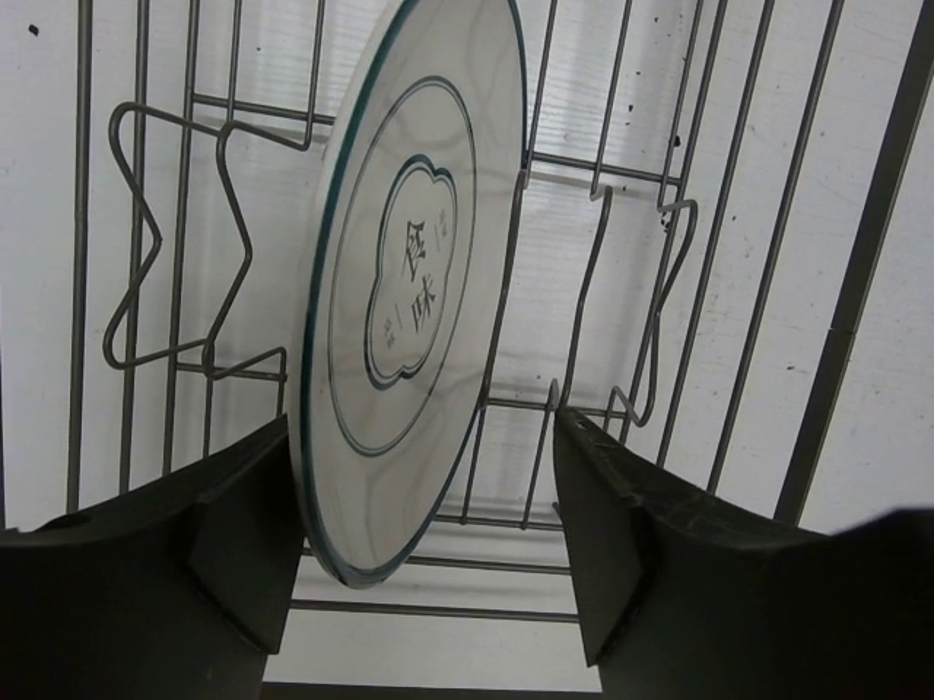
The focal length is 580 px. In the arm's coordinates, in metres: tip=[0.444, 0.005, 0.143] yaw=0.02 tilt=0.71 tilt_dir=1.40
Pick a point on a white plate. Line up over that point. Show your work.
White plate: at (423, 161)
Going straight down, the gripper lands at: (420, 381)
Error right in the picture ~ 0.000 m
Error up in the picture ~ 0.068 m
Picture right, in the arm's axes = (cos(yaw), sin(yaw)) = (cos(0.02), sin(0.02)) = (1.000, 0.020)
Picture up, in the arm's axes = (-sin(yaw), cos(yaw)) = (-0.020, 1.000)
Move = error right * picture right + error up * picture up = 0.000 * (1.000, 0.020) + 0.068 * (-0.020, 1.000) = (-0.001, 0.068) m
Goal = tip + move = (0.444, 0.005) + (-0.001, 0.068) = (0.443, 0.073) m
Length of the move = sqrt((-0.001)**2 + 0.068**2) = 0.068 m
Already lined up (within 0.02 m)? 0.068 >= 0.02, so no
